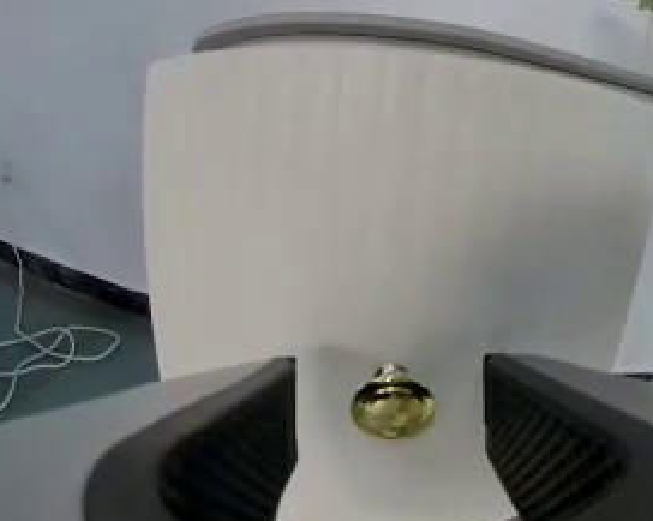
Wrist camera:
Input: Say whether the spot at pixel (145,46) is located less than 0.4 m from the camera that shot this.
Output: no
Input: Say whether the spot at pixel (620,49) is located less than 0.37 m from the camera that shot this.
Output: no
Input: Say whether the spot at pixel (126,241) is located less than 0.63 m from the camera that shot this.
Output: no
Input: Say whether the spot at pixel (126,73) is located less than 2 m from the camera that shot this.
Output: yes
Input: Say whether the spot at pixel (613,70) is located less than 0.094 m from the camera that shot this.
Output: no
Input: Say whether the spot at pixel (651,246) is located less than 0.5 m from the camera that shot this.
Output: no
